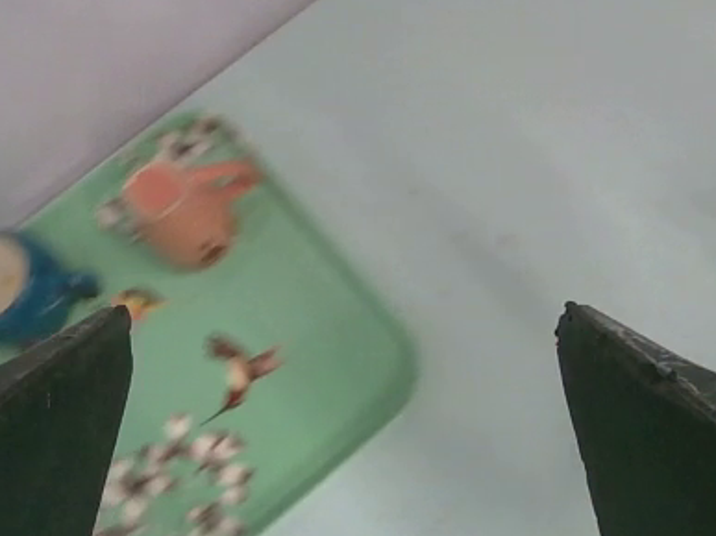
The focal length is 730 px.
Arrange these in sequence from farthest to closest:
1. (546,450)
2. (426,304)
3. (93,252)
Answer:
(93,252) > (426,304) > (546,450)

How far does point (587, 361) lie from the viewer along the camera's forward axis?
131mm

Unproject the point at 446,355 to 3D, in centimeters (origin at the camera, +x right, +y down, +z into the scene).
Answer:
(6.5, 6.4, 53.1)

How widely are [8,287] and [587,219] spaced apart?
1.399 ft

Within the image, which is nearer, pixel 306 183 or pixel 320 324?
pixel 320 324

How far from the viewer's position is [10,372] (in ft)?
0.355

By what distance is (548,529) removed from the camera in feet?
1.612

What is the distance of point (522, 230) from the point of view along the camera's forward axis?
1.804 feet

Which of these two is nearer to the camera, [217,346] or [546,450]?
[546,450]

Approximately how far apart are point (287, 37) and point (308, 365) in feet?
0.936

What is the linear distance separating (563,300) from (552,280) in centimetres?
1.7

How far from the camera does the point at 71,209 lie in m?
0.591

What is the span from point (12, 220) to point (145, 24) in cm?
20.1

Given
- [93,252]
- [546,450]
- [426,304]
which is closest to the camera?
[546,450]

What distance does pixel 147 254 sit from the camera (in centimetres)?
57.5

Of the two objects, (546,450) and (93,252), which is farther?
(93,252)

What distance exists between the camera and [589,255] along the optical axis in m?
0.538

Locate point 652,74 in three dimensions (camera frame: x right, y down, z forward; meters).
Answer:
(0.236, -0.155, 0.572)

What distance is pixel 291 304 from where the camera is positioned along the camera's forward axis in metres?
0.551

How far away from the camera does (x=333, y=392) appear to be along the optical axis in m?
0.530

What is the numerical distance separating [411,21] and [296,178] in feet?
0.560

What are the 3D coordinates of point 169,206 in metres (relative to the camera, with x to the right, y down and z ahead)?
(-0.128, -0.042, 0.487)

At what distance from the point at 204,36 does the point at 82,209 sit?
175 mm
